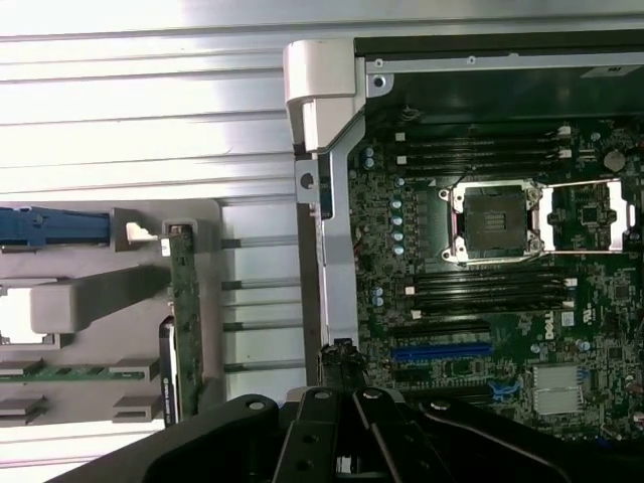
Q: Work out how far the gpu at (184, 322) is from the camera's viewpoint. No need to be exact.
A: 312 millimeters
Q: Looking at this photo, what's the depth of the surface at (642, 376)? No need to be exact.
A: 374 millimeters
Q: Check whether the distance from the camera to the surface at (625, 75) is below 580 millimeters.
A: yes
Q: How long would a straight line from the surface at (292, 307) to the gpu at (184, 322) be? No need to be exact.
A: 105 millimeters
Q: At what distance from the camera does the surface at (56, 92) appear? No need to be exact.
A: 368 millimeters
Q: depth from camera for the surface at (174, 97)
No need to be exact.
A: 370 millimeters
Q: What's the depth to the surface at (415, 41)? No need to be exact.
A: 208 millimeters
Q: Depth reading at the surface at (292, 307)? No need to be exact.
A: 380 millimeters
